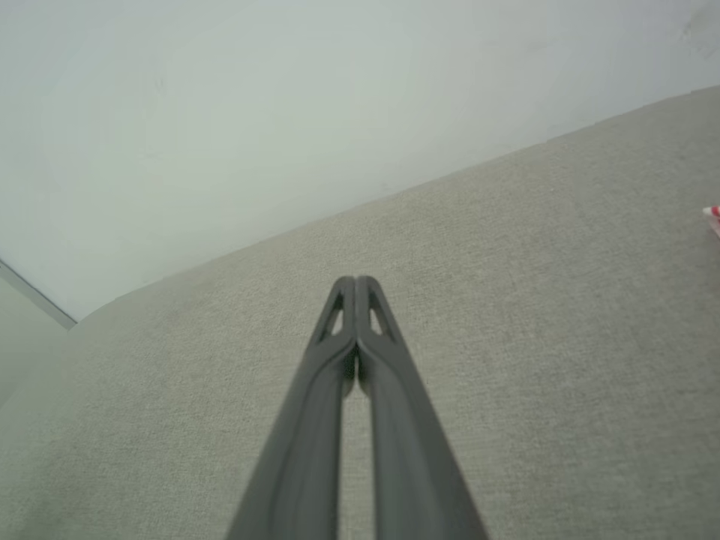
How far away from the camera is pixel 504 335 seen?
0.237 m

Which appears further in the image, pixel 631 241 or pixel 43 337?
pixel 43 337

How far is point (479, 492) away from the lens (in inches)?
7.20

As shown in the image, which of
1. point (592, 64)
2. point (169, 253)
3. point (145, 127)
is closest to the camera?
point (592, 64)

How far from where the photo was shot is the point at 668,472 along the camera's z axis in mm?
158

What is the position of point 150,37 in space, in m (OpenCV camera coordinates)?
(-0.324, -0.360, 0.540)

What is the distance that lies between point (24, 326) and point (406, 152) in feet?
3.493

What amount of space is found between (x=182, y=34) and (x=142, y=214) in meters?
0.373

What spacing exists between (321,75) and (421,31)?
6.20 inches

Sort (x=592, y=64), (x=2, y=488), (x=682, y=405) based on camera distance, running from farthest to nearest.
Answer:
1. (x=592, y=64)
2. (x=2, y=488)
3. (x=682, y=405)

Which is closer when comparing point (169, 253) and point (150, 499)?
point (150, 499)

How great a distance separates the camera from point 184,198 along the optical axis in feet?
2.340

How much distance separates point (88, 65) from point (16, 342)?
75.4 centimetres

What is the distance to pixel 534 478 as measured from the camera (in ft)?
0.583

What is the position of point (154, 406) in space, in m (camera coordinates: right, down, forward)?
(-0.194, 0.129, 0.337)

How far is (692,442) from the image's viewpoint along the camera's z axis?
0.161 metres

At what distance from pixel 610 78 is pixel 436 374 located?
53.6 centimetres

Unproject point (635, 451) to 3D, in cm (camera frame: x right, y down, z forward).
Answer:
(12.9, 8.5, 16.8)

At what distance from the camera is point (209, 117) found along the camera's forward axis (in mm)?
609

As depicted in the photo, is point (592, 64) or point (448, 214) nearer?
point (448, 214)

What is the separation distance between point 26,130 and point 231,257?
0.509 m

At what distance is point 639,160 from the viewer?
31.6 cm

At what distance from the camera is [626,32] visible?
476mm
